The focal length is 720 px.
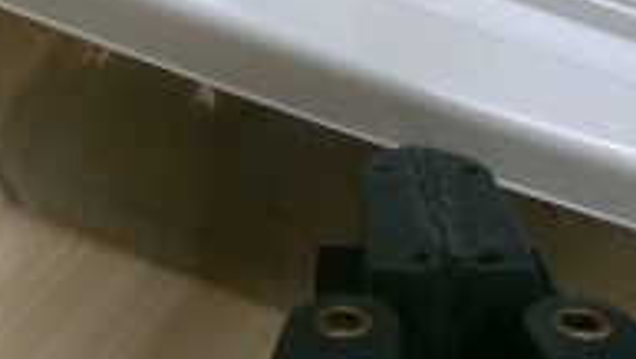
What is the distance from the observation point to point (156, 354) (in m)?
0.207

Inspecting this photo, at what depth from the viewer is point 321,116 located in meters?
0.096

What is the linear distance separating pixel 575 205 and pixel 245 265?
4.70 inches

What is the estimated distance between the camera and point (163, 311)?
0.701 feet

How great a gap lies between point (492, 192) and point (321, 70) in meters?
0.027

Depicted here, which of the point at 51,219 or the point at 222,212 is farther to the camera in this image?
the point at 51,219

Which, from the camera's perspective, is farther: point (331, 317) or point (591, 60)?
point (591, 60)

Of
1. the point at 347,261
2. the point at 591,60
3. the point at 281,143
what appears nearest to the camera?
the point at 347,261

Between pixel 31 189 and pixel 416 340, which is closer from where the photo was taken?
pixel 416 340

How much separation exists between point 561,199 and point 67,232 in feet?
0.543

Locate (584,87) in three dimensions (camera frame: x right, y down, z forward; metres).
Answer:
(0.043, -0.015, 0.113)

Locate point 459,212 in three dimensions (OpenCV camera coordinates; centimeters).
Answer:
(1.7, 0.4, 8.6)

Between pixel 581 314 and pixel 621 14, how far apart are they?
7.2cm

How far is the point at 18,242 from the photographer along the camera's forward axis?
8.57 inches

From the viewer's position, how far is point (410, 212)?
0.087 meters

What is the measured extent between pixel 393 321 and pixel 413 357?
11 millimetres

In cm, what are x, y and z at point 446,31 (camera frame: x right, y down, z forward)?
(1.7, -2.0, 9.5)

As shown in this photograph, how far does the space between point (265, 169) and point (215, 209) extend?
0.029 meters

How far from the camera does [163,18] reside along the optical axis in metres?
0.110

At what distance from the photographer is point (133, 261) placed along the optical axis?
8.63 inches

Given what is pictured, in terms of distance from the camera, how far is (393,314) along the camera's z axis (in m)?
0.074

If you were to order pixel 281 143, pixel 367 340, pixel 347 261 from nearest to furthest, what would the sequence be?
pixel 367 340 < pixel 347 261 < pixel 281 143

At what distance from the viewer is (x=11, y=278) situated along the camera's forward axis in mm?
211
